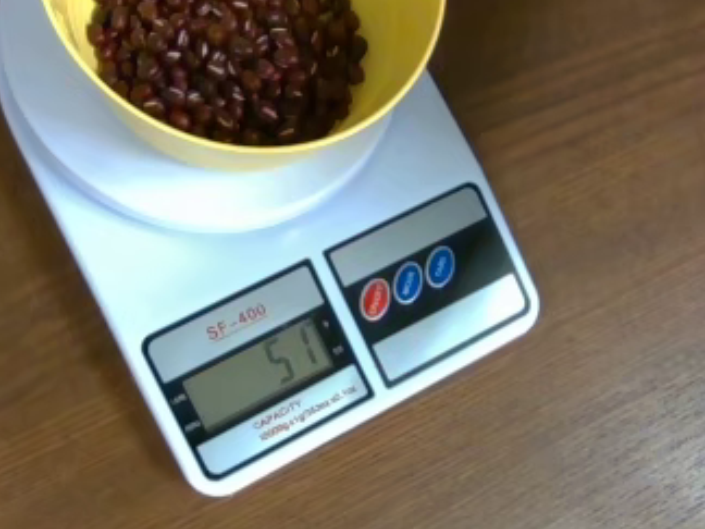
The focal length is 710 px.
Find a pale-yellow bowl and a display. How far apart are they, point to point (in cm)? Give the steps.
Pale-yellow bowl: at (392, 20), depth ≈ 23.4 cm
Display: at (238, 384), depth ≈ 25.0 cm
Offset in the image plane ≈ 13.2 cm
Depth offset = 25.0 - 23.4 = 1.6 cm
Straight-line distance = √(offset in the image plane² + depth offset²) = √(13.2² + 1.6²) = 13.3 cm
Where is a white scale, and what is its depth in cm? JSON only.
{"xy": [310, 284], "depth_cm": 25.6}
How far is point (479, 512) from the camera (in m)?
0.277
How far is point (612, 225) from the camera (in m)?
0.304
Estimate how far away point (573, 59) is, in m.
0.312
